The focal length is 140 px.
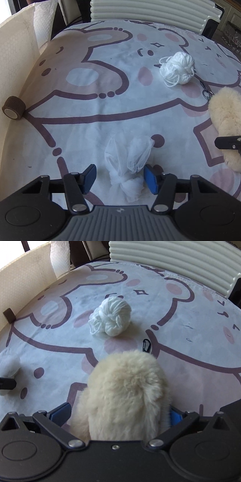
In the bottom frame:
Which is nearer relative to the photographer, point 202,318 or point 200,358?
point 200,358

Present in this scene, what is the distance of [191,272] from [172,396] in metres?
0.371

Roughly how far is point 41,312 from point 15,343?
0.333ft

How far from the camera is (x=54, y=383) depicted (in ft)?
0.620

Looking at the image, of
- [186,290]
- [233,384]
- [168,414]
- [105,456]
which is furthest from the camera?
[186,290]

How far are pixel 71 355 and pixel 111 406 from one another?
0.145 meters

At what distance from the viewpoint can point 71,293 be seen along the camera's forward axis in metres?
0.310

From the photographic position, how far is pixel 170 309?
26.3 centimetres

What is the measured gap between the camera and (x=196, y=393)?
17.4cm

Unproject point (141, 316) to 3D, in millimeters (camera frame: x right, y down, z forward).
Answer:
(39, -85, 251)

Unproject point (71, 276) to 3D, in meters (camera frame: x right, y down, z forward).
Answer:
(-0.160, -0.287, 0.378)

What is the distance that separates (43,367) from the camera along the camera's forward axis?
0.204 meters

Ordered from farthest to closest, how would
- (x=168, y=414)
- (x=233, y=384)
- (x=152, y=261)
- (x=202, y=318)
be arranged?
1. (x=152, y=261)
2. (x=202, y=318)
3. (x=233, y=384)
4. (x=168, y=414)

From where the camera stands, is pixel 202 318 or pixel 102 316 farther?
pixel 202 318

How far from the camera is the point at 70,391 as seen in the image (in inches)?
7.16

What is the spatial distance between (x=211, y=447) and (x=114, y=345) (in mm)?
191

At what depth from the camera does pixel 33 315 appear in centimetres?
28.5

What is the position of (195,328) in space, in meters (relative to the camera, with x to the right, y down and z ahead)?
(0.146, -0.066, 0.236)

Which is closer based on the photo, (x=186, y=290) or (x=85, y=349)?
(x=85, y=349)

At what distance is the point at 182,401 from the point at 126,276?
0.346 metres

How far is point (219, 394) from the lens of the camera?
170mm

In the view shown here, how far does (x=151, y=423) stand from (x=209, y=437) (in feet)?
0.159

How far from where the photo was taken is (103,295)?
0.293 m
